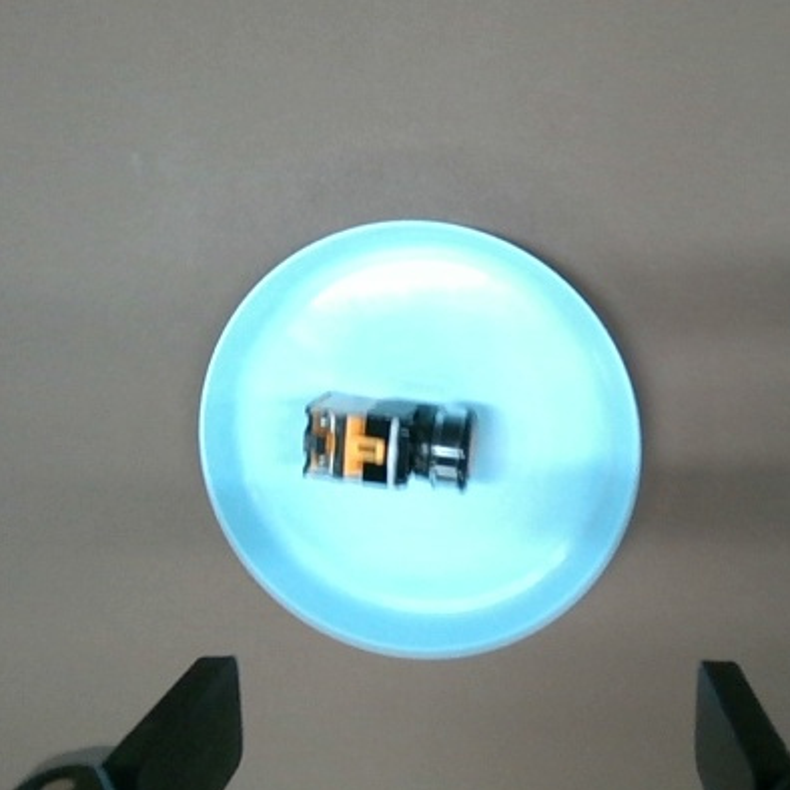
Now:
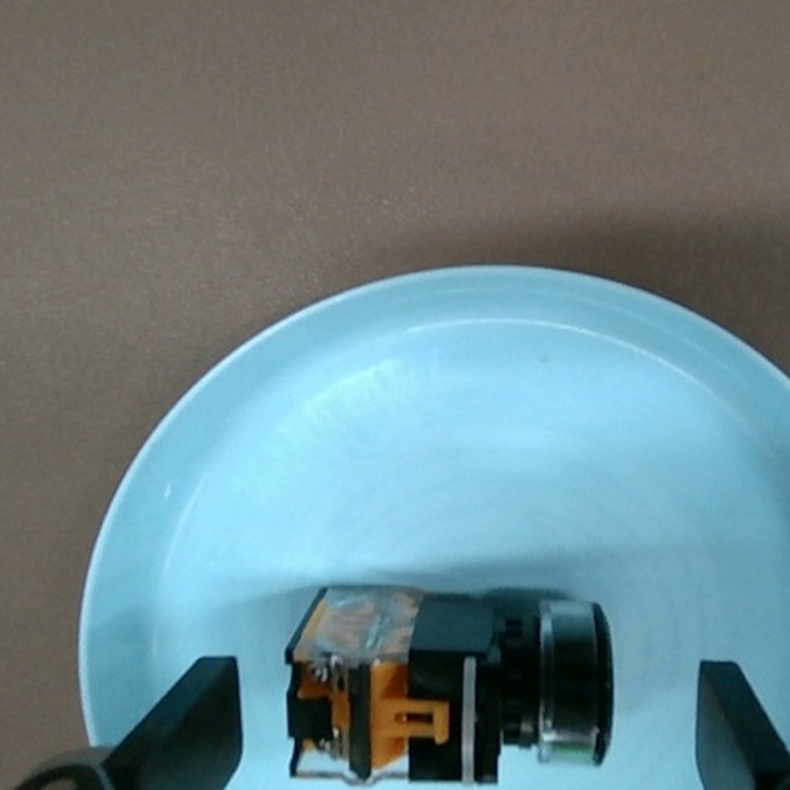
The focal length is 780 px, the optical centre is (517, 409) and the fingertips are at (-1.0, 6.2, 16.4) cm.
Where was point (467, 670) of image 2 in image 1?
[394, 424]
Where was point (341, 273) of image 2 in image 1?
[354, 218]
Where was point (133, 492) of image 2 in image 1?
[234, 327]
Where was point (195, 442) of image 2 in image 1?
[269, 303]
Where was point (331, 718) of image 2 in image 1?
[325, 446]
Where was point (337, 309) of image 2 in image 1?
[349, 238]
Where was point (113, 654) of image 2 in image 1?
[217, 416]
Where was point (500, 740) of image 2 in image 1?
[411, 470]
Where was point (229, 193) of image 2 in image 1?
[297, 172]
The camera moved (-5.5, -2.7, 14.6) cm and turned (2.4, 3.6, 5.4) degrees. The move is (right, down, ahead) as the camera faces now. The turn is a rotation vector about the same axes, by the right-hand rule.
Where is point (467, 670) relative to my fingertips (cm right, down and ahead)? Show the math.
Same point in image 1: (394, 424)
Lens distortion: small
With the camera's turn undone = (394, 424) rotated by (-2.4, -3.6, -5.4) degrees = (347, 471)
Parallax in y = 471 - 670 = -199 px
Pixels from centre = 471 - 409 = 62 px
Depth = (focal length * move down - pixels from centre * move ahead) / parallax = (780 * (-2.7) - 62 * 14.6) / (-199) = (-2106 - 905.2) / (-199) = -3011.2 / (-199) = 15.1 cm
Right of the camera = (x - centre x) * depth / focal length = (467 - 517) * 15.1 / 780 = -1.0 cm
Down from the camera = (y - centre y) * depth / focal length = (670 - 409) * 15.1 / 780 = 5.1 cm
From the fingertips = (right, down, depth) - fingertips = (-1.0, 5.1, 15.1) - (-1.0, 6.2, 16.4) = (0.0, -1.1, -1.3) cm
Between the fingers? maybe
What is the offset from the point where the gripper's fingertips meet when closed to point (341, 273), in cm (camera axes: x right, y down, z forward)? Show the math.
Same point in image 1: (354, 218)
Lens distortion: small
With the camera's turn undone = (354, 218) rotated by (-2.4, -3.6, -5.4) degrees = (288, 268)
Parallax in x = 288 - 341 = -53 px
Pixels from centre = 288 - 517 = -229 px
Depth = (focal length * move right - pixels from centre * move ahead) / parallax = (780 * (-5.5) - (-229) * 14.6) / (-53) = (-4290 - (-3343.4)) / (-53) = -946.6 / (-53) = 17.9 cm
Right of the camera = (x - centre x) * depth / focal length = (341 - 517) * 17.9 / 780 = -4.0 cm
Down from the camera = (y - centre y) * depth / focal length = (273 - 409) * 17.9 / 780 = -3.1 cm
From the fingertips = (right, down, depth) - fingertips = (-4.0, -3.1, 17.9) - (-1.0, 6.2, 16.4) = (-3.0, -9.3, 1.5) cm
Between the fingers? no
